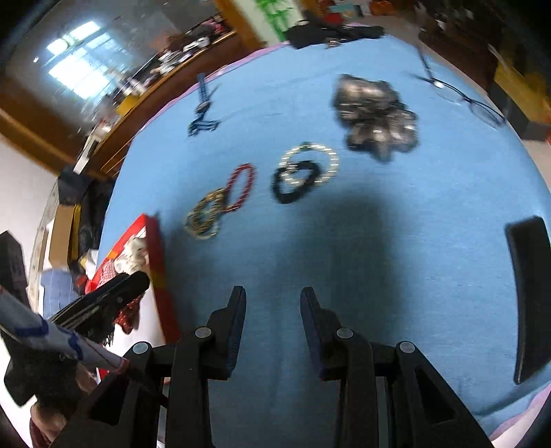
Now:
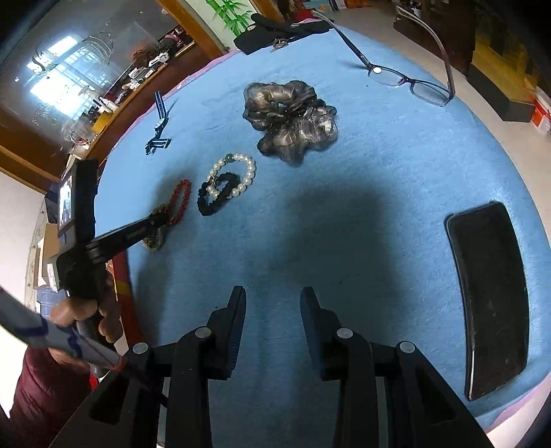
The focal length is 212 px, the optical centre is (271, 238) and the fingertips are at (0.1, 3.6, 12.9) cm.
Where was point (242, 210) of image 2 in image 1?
[326, 202]
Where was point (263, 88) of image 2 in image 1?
[355, 81]
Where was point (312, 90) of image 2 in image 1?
[395, 93]
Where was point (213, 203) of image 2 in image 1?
[294, 190]
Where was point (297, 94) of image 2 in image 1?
[386, 95]
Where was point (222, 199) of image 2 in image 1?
[302, 187]
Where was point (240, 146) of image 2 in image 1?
[316, 136]
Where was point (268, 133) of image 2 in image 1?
[361, 127]
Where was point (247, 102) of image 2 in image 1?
[338, 92]
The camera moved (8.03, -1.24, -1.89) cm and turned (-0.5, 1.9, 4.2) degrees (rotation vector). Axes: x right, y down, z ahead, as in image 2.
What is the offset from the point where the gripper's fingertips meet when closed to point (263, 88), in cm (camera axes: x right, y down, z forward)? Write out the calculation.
In image 1: (355, 81)
Lens distortion: too large to triangulate
Depth by eye: about 18.7 cm
Right of the camera: about -0.9 cm
Down from the camera: about -16.2 cm
From the fingertips = (right, down, depth) - fingertips = (-0.9, -16.2, 18.7) - (0.1, 3.6, 12.9) = (-1.0, -19.8, 5.8) cm
Would the fingertips close on that exact spot? no
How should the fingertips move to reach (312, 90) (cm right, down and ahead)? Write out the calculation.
In image 1: (395, 93)
Lens distortion: too large to triangulate
Depth by eye: about 19.2 cm
Right of the camera: about 4.6 cm
Down from the camera: about -16.5 cm
From the fingertips = (right, down, depth) - fingertips = (4.6, -16.5, 19.2) - (0.1, 3.6, 12.9) = (4.5, -20.1, 6.3) cm
Would the fingertips close on that exact spot? no
